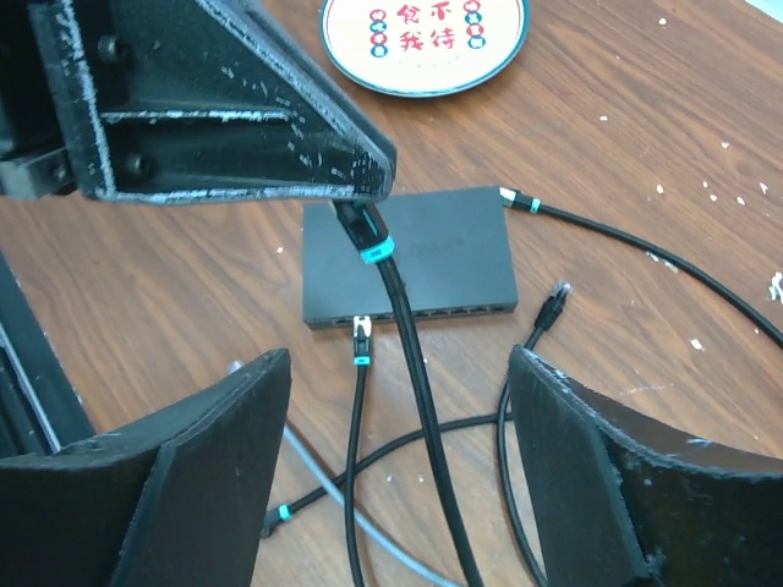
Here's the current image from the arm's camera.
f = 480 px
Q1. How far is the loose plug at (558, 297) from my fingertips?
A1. 9.6 in

